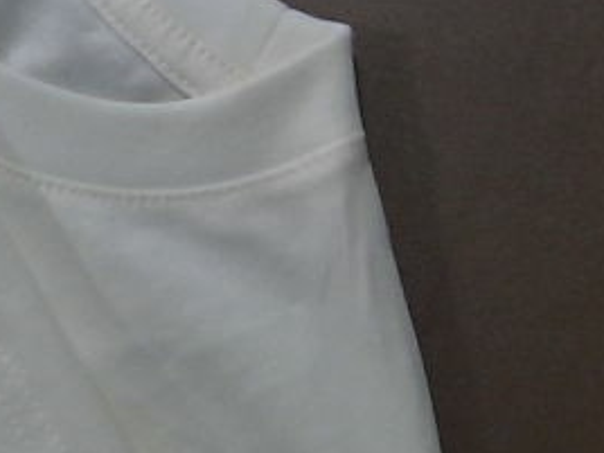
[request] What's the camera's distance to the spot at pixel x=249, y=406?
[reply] The z-distance from the camera to the spot at pixel x=249, y=406 is 23.1 cm.
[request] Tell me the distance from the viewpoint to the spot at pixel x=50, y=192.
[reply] The spot at pixel x=50, y=192 sits 23.6 cm from the camera.
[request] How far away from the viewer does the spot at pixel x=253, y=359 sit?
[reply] Looking through the camera, the spot at pixel x=253, y=359 is about 23.1 cm away.
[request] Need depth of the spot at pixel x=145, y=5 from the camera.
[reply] Looking through the camera, the spot at pixel x=145, y=5 is about 23.6 cm away.
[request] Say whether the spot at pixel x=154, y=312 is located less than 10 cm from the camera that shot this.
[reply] Nope.
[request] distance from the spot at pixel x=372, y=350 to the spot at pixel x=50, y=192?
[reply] Measured in 3D, the distance from the spot at pixel x=372, y=350 to the spot at pixel x=50, y=192 is 8.1 cm.
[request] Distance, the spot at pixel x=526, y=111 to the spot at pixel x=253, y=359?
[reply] Measured point to point, the spot at pixel x=526, y=111 and the spot at pixel x=253, y=359 are 7.8 cm apart.
